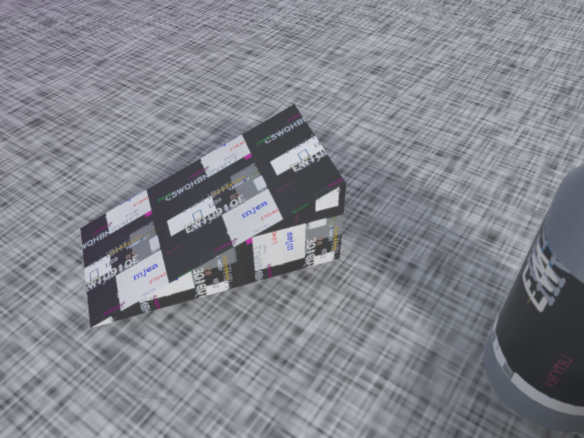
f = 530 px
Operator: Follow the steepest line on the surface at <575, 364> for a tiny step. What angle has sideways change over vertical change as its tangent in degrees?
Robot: 0
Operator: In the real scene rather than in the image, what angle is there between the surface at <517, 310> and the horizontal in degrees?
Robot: 90
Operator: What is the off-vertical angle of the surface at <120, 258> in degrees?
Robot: 68
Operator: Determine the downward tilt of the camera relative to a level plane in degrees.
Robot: 45
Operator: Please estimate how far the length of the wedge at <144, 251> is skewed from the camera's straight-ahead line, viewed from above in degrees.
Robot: 71
